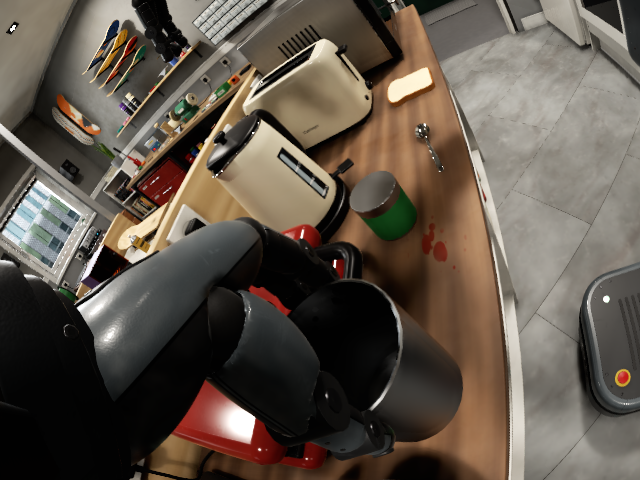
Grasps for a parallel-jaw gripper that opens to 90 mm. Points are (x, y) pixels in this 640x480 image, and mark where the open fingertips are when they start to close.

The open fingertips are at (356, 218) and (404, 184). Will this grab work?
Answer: Yes

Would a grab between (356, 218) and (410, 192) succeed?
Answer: Yes

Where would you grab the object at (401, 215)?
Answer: [[357, 223], [406, 184]]

